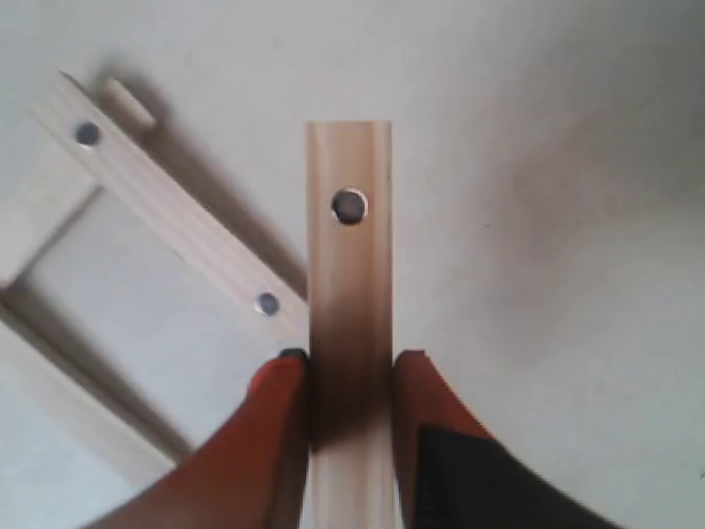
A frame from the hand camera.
Query: Between the holed wooden stick seen at x=351, y=255 and the spot at x=32, y=457, which is further from where the shot was taken? Answer in a sentence.
Result: My answer is the spot at x=32, y=457.
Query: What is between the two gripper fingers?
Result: A light wooden stick with a hole is between the gripper fingers.
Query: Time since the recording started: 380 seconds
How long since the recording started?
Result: 380 seconds
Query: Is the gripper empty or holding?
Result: Holding
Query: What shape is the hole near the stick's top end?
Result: Round
